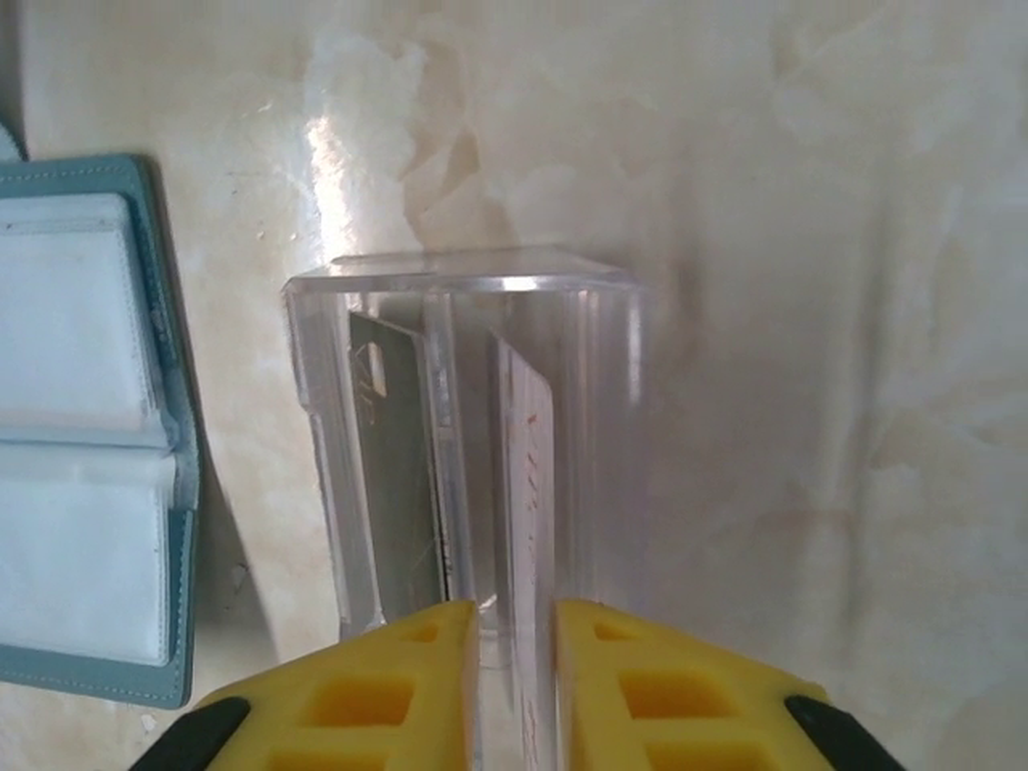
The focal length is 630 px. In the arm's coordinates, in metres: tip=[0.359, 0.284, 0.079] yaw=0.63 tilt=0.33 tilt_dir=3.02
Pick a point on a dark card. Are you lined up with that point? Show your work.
Dark card: at (394, 466)
Going straight down, the gripper lands at: (582, 471)
Gap right in the picture ≈ -0.049 m
Gap up in the picture ≈ 0.000 m
Picture right, in the arm's axes = (cos(yaw), sin(yaw)) = (cos(0.63), sin(0.63)) = (0.808, 0.589)
Picture up, in the arm's axes = (-sin(yaw), cos(yaw)) = (-0.589, 0.808)
Move = gap right * picture right + gap up * picture up = -0.049 * (0.808, 0.589) + 0.000 * (-0.589, 0.808) = (-0.040, -0.029) m
Goal = tip + move = (0.359, 0.284) + (-0.040, -0.029) = (0.319, 0.255) m
Length of the move = sqrt((-0.040)^2 + (-0.029)^2) = 0.049 m
Lined up (within 0.02 m)? 0.049 >= 0.02, so no
